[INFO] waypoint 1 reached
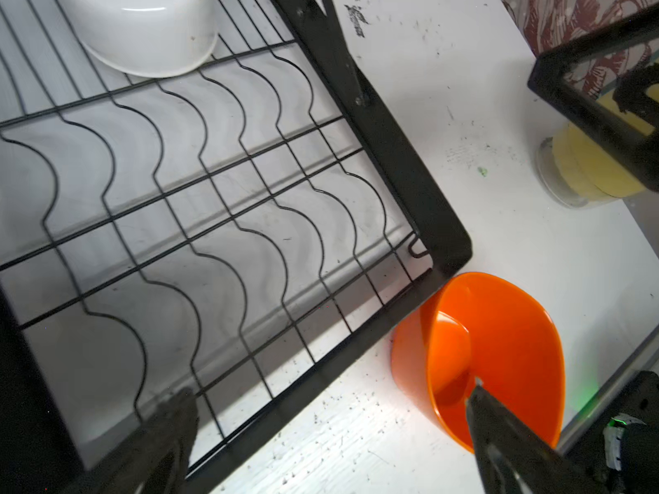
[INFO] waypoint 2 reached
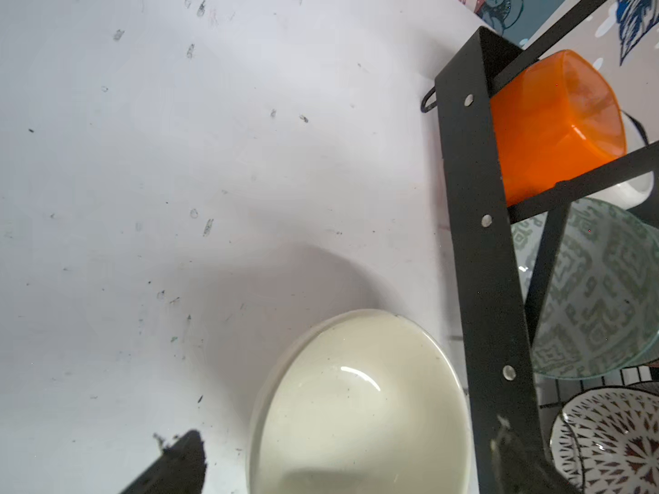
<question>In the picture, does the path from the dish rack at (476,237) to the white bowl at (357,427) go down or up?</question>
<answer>down</answer>
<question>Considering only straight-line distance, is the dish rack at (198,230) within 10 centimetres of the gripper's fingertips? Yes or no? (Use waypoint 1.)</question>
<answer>no</answer>
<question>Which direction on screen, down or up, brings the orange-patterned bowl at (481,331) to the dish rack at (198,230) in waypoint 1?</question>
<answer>up</answer>
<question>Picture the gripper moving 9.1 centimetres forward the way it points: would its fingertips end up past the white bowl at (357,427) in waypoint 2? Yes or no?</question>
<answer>yes</answer>
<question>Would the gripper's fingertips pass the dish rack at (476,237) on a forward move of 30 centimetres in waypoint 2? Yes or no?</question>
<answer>yes</answer>
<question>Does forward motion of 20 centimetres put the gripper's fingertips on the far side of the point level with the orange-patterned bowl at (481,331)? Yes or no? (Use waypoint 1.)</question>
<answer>yes</answer>
